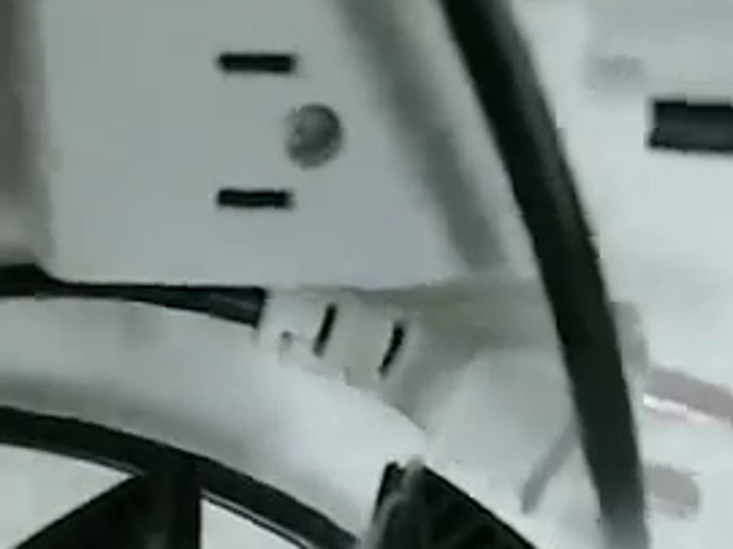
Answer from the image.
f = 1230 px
1. Please report how much more distance separates the camera from the spot at pixel (696, 490) than from the outlet @ (226, 118).
0.030 m.
2. I need to know which of the black lead @ (471, 17) and the plug @ (503, 406) is farther from the camera.
A: the black lead B: the plug
B
3. What's the distance to the spot at pixel (166, 44) from the camera position?
A: 0.108 m B: 0.063 m C: 0.322 m D: 0.187 m
A
4. Distance between the outlet @ (226, 118) and the black lead @ (471, 17) please
A: 0.023 m B: 0.045 m
A
5. Camera-to-spot at pixel (150, 256) range?
A: 0.114 m B: 0.178 m
A
6. Quick one: depth of the spot at pixel (188, 395)?
A: 0.136 m B: 0.080 m C: 0.047 m
A
7. Distance from the plug @ (503, 406) to the spot at pixel (188, 395)?
A: 0.035 m B: 0.067 m
A
8. Give me the range from the camera to the spot at pixel (123, 379).
A: 0.134 m B: 0.080 m
A
